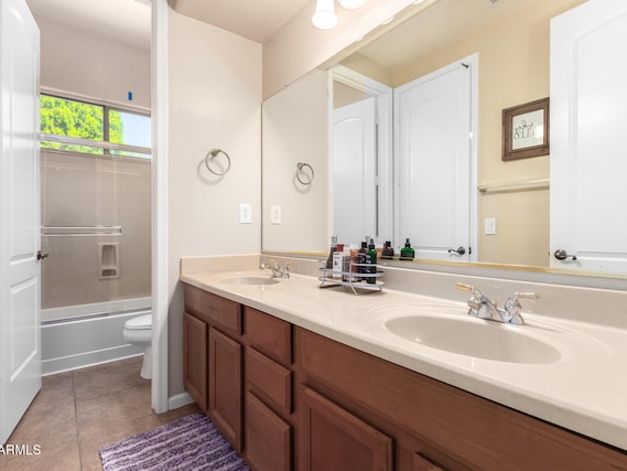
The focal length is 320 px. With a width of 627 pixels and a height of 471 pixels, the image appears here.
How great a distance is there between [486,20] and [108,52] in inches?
128

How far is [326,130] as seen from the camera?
5.78 ft

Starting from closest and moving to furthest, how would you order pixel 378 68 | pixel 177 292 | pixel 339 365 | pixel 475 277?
pixel 339 365 → pixel 475 277 → pixel 378 68 → pixel 177 292

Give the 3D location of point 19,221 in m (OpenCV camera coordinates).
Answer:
(-1.55, -0.08, 1.70)

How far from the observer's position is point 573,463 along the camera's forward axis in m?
0.44

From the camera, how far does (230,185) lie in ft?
6.72

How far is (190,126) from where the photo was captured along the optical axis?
188cm

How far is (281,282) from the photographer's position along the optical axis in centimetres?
162

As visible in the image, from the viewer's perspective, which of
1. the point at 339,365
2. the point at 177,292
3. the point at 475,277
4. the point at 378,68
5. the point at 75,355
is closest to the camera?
the point at 339,365

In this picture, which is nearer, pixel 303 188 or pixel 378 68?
pixel 378 68

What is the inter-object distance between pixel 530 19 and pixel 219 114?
161 cm

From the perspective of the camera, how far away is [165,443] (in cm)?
152

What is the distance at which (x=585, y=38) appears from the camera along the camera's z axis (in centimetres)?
86

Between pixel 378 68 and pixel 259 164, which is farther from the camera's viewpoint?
pixel 259 164

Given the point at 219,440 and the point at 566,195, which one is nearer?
the point at 566,195

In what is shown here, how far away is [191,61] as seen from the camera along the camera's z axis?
189 cm

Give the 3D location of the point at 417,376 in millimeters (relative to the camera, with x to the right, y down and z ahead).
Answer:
(207, 281, 638)

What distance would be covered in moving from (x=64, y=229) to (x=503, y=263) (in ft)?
11.1

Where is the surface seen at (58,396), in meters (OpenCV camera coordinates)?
(-1.56, 0.99, 1.98)

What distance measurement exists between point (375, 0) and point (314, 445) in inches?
67.1

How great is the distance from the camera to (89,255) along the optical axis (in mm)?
2991

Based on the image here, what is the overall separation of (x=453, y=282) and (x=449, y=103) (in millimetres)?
644

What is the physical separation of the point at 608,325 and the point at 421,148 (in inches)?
30.9
